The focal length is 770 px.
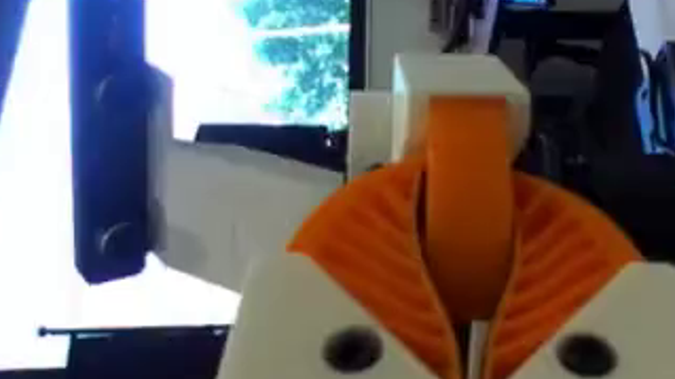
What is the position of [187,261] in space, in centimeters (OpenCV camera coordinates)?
(-6.0, 2.9, 33.4)

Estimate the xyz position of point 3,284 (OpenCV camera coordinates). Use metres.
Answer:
(-1.042, 0.295, 2.651)

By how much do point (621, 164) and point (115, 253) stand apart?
26.4cm

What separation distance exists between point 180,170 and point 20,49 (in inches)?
112.10

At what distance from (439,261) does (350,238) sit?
0.018 metres

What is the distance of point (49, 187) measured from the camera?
9.116 ft

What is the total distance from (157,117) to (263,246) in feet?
0.227

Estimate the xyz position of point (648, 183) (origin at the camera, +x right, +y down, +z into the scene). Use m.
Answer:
(0.172, -0.003, 0.410)

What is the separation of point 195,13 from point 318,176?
2.909 meters

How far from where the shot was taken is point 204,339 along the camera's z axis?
198.0cm

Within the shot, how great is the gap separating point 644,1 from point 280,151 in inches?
12.14

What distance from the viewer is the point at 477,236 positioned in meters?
0.144

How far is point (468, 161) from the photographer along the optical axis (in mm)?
150

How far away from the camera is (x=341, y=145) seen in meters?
0.351

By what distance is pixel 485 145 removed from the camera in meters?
0.152

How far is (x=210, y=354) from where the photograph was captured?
6.406ft

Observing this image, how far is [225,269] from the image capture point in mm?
326

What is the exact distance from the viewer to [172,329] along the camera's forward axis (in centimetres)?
202.0
